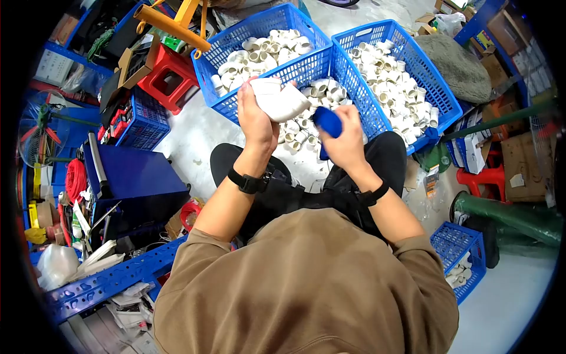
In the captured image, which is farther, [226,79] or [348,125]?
[226,79]

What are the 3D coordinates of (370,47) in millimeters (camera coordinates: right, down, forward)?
(487, -803, 858)

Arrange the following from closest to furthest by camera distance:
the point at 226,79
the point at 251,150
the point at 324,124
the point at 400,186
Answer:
the point at 251,150 < the point at 324,124 < the point at 400,186 < the point at 226,79

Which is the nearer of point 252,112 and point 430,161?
point 252,112

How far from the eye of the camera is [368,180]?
352 mm

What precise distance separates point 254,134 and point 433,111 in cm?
107.9

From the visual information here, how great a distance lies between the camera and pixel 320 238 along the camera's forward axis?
13.07 inches

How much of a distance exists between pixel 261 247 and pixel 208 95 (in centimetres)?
80.9

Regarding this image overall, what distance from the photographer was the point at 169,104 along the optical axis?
3.527ft

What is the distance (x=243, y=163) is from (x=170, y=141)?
1312 millimetres

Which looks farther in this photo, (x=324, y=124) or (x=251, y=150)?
(x=324, y=124)

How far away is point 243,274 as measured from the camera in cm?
22.6

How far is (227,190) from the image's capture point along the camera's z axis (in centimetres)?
32.8

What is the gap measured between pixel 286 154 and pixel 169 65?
3.360 ft

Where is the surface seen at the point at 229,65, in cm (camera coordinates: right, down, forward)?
(-37.9, -66.1, 90.5)

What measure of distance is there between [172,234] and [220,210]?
3.658ft

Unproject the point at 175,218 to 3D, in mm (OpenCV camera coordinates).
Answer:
(-829, 312, 1072)

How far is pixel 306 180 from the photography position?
44.30 inches

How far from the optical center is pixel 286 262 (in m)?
0.266

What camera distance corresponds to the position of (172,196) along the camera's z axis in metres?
1.163

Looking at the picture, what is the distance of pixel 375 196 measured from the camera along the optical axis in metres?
0.352

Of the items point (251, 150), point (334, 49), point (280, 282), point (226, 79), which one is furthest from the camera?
point (226, 79)

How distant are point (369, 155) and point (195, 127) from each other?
4.055 ft
